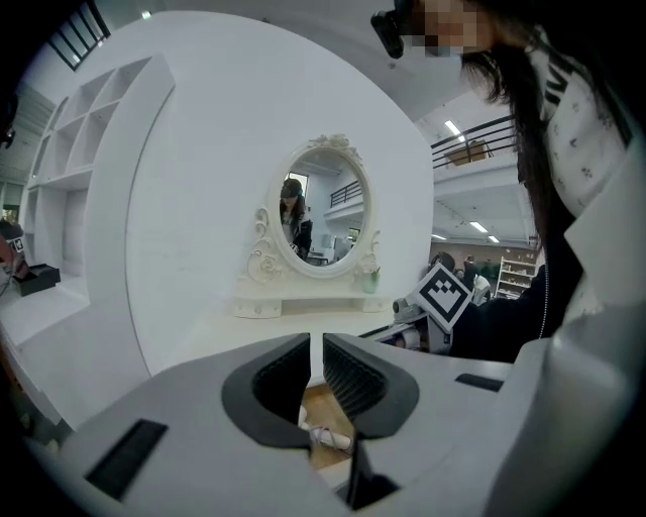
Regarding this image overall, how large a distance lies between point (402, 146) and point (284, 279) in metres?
1.114

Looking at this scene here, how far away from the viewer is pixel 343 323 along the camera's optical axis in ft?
1.831

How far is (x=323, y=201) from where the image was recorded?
71.4cm

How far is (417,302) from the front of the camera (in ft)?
0.575

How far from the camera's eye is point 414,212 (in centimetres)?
90.0

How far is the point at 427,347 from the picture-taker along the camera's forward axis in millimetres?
147

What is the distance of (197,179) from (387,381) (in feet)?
2.657

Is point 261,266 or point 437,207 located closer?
point 261,266

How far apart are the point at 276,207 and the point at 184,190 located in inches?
16.61

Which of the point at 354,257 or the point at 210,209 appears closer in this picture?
the point at 210,209

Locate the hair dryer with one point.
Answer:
[329, 436]

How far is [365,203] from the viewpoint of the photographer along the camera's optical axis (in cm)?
76.2

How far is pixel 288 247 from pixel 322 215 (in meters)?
0.237

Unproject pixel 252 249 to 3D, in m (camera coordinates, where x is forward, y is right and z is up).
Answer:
(0.583, -0.270, 0.032)

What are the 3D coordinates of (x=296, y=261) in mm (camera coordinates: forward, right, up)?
(648, -103, -14)

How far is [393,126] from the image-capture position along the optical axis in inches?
30.79

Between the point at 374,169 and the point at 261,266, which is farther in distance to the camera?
the point at 374,169

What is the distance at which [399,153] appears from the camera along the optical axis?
0.813 meters
